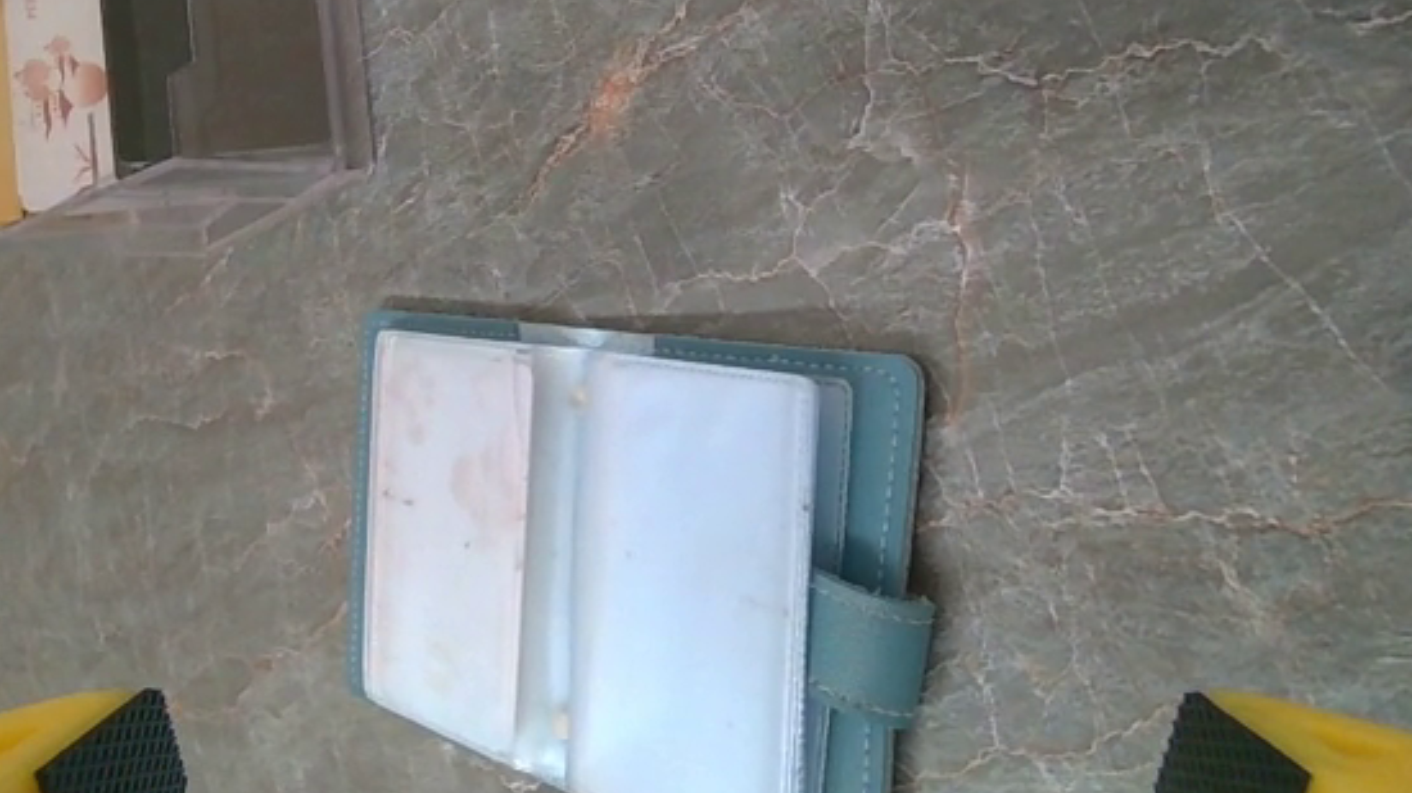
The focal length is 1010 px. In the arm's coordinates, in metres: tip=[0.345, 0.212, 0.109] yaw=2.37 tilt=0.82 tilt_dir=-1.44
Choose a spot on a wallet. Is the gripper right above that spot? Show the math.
Wallet: pixel (861, 499)
Spot straight below the gripper: (1028, 586)
Gap right in the picture: about -0.026 m
Gap up in the picture: about 0.012 m
Picture right, in the arm's axes = (cos(yaw), sin(yaw)) = (cos(2.37), sin(2.37)) = (-0.717, 0.697)
Picture up, in the arm's axes = (-sin(yaw), cos(yaw)) = (-0.697, -0.717)
Move = gap right * picture right + gap up * picture up = -0.026 * (-0.717, 0.697) + 0.012 * (-0.697, -0.717) = (0.010, -0.027) m
New position = tip + move = (0.345, 0.212) + (0.010, -0.027) = (0.355, 0.185) m
Distance to move = sqrt(0.010^2 + (-0.027)^2) = 0.029 m
Lined up (within 0.02 m)? 0.029 >= 0.02, so no
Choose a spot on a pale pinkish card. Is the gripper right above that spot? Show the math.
Pale pinkish card: pixel (450, 524)
Spot straight below the gripper: (1028, 586)
Gap right in the picture: about -0.130 m
Gap up in the picture: about -0.001 m
Picture right, in the arm's axes = (cos(yaw), sin(yaw)) = (cos(2.37), sin(2.37)) = (-0.717, 0.697)
Picture up, in the arm's axes = (-sin(yaw), cos(yaw)) = (-0.697, -0.717)
Move = gap right * picture right + gap up * picture up = -0.130 * (-0.717, 0.697) + (-0.001) * (-0.697, -0.717) = (0.094, -0.090) m
New position = tip + move = (0.345, 0.212) + (0.094, -0.090) = (0.439, 0.122) m
Distance to move = sqrt(0.094^2 + (-0.090)^2) = 0.130 m
Lined up (within 0.02 m)? 0.130 >= 0.02, so no
